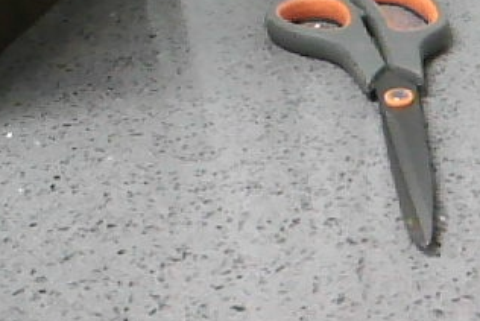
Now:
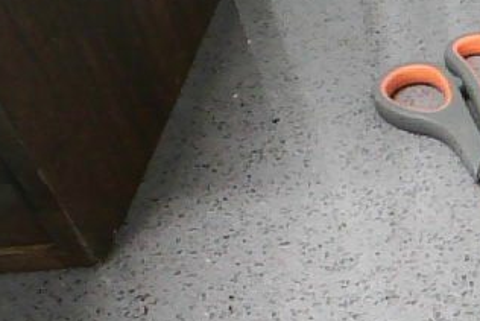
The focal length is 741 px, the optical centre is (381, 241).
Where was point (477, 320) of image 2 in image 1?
[351, 212]
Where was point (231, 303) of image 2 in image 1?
[55, 182]
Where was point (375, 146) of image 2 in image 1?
[261, 64]
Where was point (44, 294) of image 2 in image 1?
out of view
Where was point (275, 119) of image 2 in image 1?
[153, 35]
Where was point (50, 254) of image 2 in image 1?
out of view
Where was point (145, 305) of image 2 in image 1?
out of view
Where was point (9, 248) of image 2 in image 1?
out of view
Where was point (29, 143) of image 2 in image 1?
out of view
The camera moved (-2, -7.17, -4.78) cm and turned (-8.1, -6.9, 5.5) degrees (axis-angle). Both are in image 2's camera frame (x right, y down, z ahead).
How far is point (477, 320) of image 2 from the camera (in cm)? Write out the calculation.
Same point in image 1: (351, 212)
Lens distortion: small
Corrected for the turn = (351, 212) rotated by (8.1, 6.9, -5.5) degrees = (433, 104)
Disparity in y = 104 - 320 = -216 px
Pixels from centre = 104 - 241 = -137 px
Depth = (focal length * move down - pixels from centre * move ahead) / disparity = (741 * (-7.17) - (-137) * (-4.78)) / (-216) = (-5312.97 - 654.86) / (-216) = -5967.83 / (-216) = 27.6 cm
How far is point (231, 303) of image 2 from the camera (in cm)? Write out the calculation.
Same point in image 1: (55, 182)
Lens distortion: small
Corrected for the turn = (55, 182) rotated by (8.1, 6.9, -5.5) degrees = (143, 107)
Disparity in y = 107 - 303 = -196 px
Pixels from centre = 107 - 241 = -134 px
Depth = (focal length * move down - pixels from centre * move ahead) / disparity = (741 * (-7.17) - (-134) * (-4.78)) / (-196) = (-5312.97 - 640.52) / (-196) = -5953.49 / (-196) = 30.4 cm
